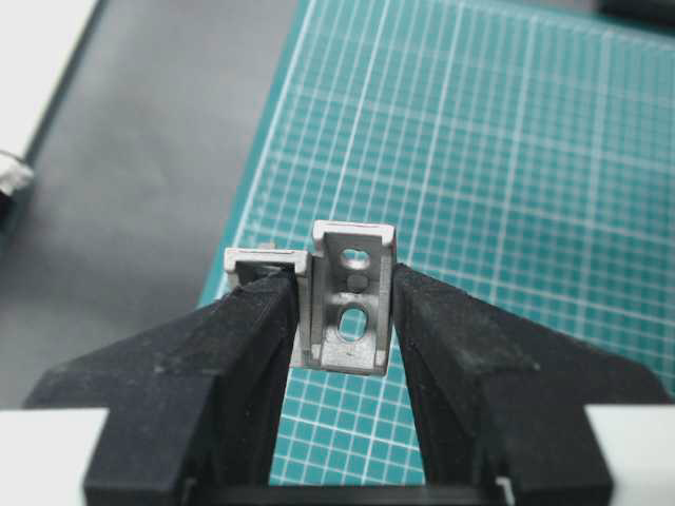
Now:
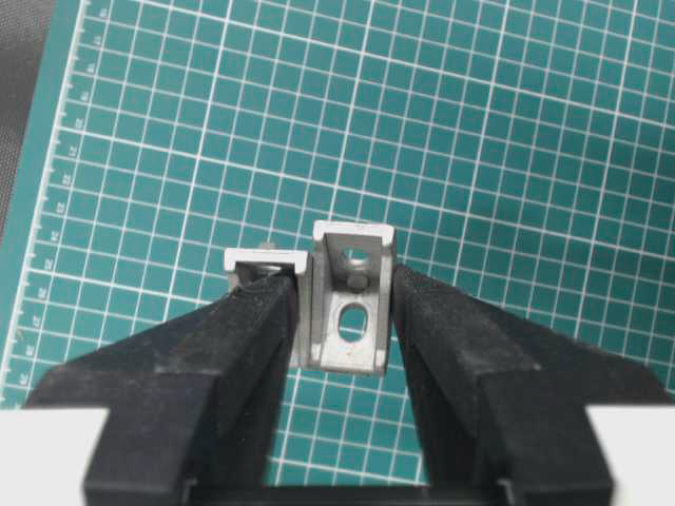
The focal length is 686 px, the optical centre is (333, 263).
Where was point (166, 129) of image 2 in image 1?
[302, 227]
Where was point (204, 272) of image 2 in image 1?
hidden
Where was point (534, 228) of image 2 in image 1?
[539, 292]
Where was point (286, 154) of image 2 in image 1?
hidden
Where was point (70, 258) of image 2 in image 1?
hidden
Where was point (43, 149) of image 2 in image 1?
[229, 237]
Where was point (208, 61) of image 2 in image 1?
[329, 190]
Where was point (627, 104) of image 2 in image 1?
[595, 218]
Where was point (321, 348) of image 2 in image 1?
moved
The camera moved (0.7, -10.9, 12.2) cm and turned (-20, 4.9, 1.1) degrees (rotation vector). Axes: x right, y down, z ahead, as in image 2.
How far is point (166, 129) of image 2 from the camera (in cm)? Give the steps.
Same point in image 1: (302, 227)
Lens distortion: small
With the camera's turn undone = (302, 227) rotated by (20, -4.9, -1.1) degrees = (234, -28)
Shift in y = -28 - 129 = -157 px
Pixels from centre = -28 - 263 = -291 px
Depth = (focal length · move down - pixels from centre · move ahead) / shift = (686 · (-10.9) - (-291) · 12.2) / (-157) = (-7477.4 - (-3550.2)) / (-157) = -3927.2 / (-157) = 25.0 cm
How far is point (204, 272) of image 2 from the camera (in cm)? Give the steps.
Same point in image 1: hidden, so can't triangulate
Depth ≈ 24.9 cm
